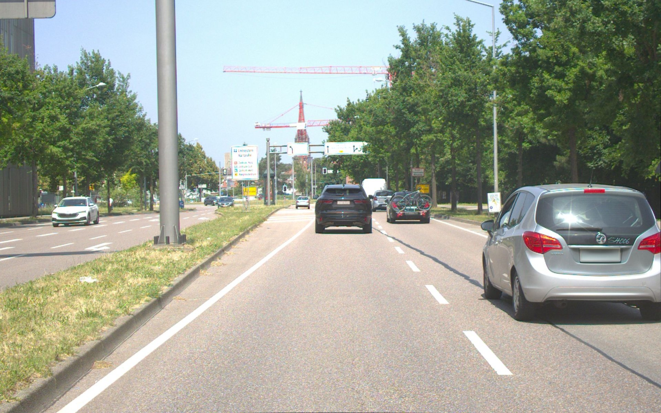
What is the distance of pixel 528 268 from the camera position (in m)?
13.0

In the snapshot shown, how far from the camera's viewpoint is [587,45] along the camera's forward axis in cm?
3009

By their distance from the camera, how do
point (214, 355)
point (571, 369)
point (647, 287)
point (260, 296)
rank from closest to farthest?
point (571, 369) → point (214, 355) → point (647, 287) → point (260, 296)

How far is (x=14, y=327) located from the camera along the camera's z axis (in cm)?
1074

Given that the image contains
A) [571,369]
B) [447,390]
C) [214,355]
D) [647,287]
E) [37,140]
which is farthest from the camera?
[37,140]

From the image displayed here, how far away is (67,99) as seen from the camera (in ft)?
253

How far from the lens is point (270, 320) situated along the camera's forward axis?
44.6ft

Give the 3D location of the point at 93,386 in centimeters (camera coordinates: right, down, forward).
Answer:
(-181, 141, 909)

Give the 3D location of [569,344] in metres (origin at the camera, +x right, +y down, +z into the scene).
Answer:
(2.40, 1.41, 11.74)

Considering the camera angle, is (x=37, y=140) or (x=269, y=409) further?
(x=37, y=140)

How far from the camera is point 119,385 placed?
9101 millimetres

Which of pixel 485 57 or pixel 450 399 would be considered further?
pixel 485 57

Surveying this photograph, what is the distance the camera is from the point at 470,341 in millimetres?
11878

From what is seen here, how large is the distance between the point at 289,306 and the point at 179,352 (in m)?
4.45

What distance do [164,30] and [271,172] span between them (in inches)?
1803

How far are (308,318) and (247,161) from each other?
187 feet

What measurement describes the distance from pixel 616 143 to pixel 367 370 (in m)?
46.7

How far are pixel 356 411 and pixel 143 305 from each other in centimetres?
555

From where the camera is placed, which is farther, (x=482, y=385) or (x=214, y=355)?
(x=214, y=355)

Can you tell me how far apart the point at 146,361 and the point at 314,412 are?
8.78 feet

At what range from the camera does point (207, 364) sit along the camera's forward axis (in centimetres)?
1023

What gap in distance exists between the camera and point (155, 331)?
12487 mm

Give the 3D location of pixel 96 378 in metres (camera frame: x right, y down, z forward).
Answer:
(-1.83, 1.38, 9.32)
